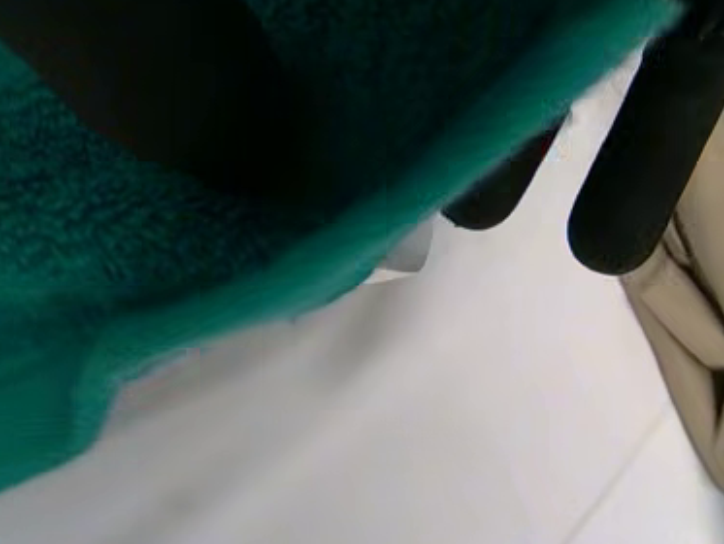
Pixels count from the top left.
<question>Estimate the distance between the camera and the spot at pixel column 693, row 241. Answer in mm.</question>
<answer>About 278 millimeters</answer>
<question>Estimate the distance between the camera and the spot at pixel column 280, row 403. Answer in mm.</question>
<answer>About 199 millimeters</answer>
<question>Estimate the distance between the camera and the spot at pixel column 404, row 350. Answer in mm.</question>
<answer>About 225 millimeters</answer>
